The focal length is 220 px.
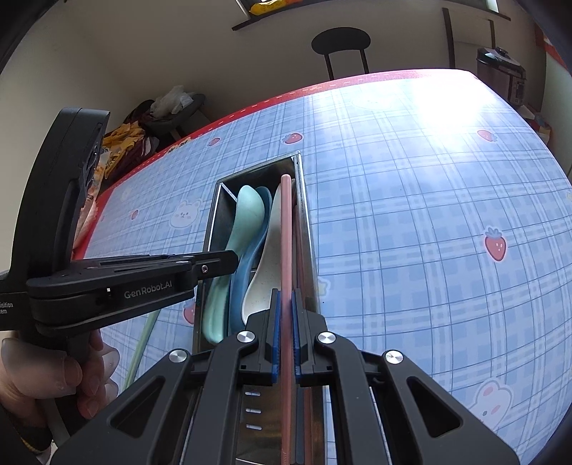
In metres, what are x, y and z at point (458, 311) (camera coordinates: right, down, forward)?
(0.127, 0.053, 0.116)

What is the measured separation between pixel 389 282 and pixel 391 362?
9.9 centimetres

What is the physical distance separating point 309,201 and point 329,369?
17.2 centimetres

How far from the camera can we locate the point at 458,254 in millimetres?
134

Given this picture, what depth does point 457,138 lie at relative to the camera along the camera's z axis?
0.590 feet

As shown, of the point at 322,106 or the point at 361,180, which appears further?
the point at 322,106

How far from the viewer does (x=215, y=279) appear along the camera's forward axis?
0.175m

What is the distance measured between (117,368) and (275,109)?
1.651 ft

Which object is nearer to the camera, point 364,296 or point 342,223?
point 364,296

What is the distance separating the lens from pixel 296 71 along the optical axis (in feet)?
2.821

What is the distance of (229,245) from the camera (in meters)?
0.193

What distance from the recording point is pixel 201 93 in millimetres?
955

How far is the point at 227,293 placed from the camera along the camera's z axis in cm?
17.3

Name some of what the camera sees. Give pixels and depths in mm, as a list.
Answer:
- beige ceramic spoon [265, 257]: 181 mm
- long pink plastic chopstick [286, 229]: 142 mm

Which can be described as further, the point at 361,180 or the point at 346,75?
the point at 346,75

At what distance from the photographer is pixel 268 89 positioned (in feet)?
3.135

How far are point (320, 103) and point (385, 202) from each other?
0.741ft

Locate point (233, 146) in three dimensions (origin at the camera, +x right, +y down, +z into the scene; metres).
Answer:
(-0.082, -0.151, 0.337)
